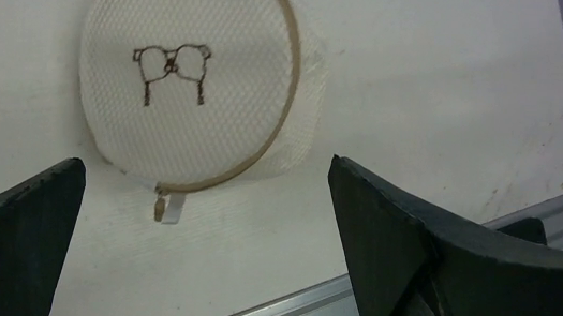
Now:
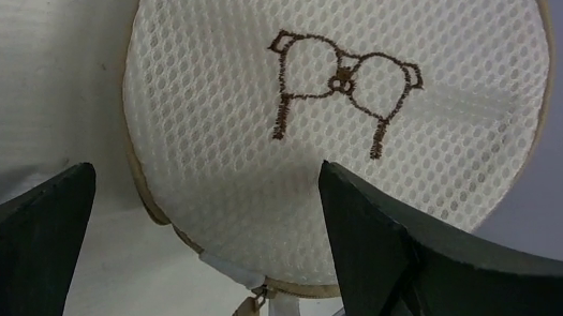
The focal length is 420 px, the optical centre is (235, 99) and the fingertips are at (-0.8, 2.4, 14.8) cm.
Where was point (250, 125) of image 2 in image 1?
[133, 102]
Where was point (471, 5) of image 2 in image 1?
[230, 0]
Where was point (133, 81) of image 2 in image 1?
[83, 95]
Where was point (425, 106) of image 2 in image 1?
[219, 66]
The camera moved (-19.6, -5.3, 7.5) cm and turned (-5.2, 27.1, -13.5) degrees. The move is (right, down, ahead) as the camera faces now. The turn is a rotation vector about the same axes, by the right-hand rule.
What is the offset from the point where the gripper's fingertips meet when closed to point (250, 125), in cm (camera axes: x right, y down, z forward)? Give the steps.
Same point in image 1: (133, 102)
Lens distortion: small
Without the rotation = (133, 102) rotated by (5.2, -27.1, 13.5) degrees = (-118, 0)
Disparity in x = -118 − 250 = -368 px
Pixels from centre = -118 − 235 = -353 px
Depth = (focal length × move right − pixels from centre × move ahead) ÷ disparity = (420 × (-19.6) − (-353) × 7.5) ÷ (-368) = (-8232 − (-2647.5)) ÷ (-368) = -5584.5 ÷ (-368) = 15.2 cm
Right of the camera = (x − centre x) × depth ÷ focal length = (250 − 235) × 15.2 ÷ 420 = 0.5 cm
Down from the camera = (y − centre y) × depth ÷ focal length = (125 − 99) × 15.2 ÷ 420 = 0.9 cm
From the fingertips = (right, down, depth) − fingertips = (0.5, 0.9, 15.2) − (-0.8, 2.4, 14.8) = (1.3, -1.5, 0.4) cm
Between the fingers? maybe
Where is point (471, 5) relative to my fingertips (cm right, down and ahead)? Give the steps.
Same point in image 1: (230, 0)
Lens distortion: small
Without the rotation = (230, 0) rotated by (5.2, -27.1, 13.5) degrees = (46, -80)
Disparity in x = 46 − 471 = -425 px
Pixels from centre = 46 − 235 = -189 px
Depth = (focal length × move right − pixels from centre × move ahead) ÷ disparity = (420 × (-19.6) − (-189) × 7.5) ÷ (-425) = (-8232 − (-1417.5)) ÷ (-425) = -6814.5 ÷ (-425) = 16.0 cm
Right of the camera = (x − centre x) × depth ÷ focal length = (471 − 235) × 16.0 ÷ 420 = 9.0 cm
Down from the camera = (y − centre y) × depth ÷ focal length = (5 − 99) × 16.0 ÷ 420 = -3.6 cm
From the fingertips = (right, down, depth) − fingertips = (9.0, -3.6, 16.0) − (-0.8, 2.4, 14.8) = (9.8, -6.0, 1.2) cm
Between the fingers? no
